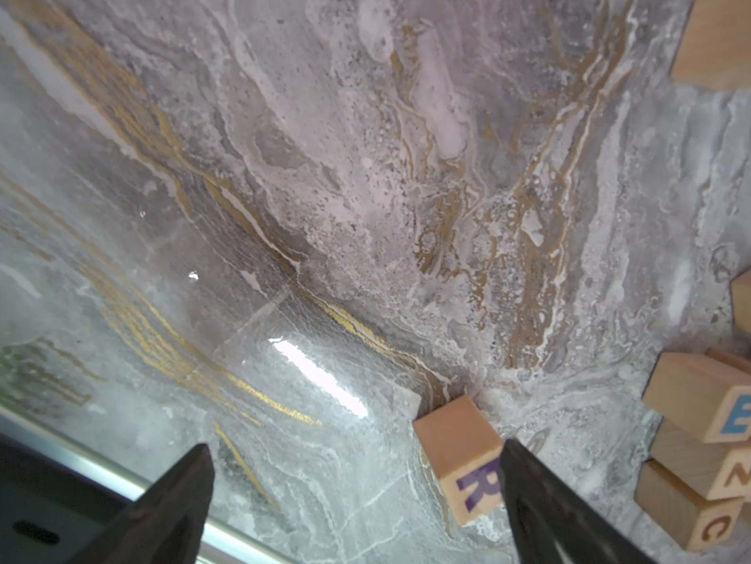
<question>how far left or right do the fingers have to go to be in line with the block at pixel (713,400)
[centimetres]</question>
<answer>17 cm right.</answer>
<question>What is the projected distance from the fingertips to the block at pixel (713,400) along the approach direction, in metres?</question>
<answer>0.04 m.</answer>
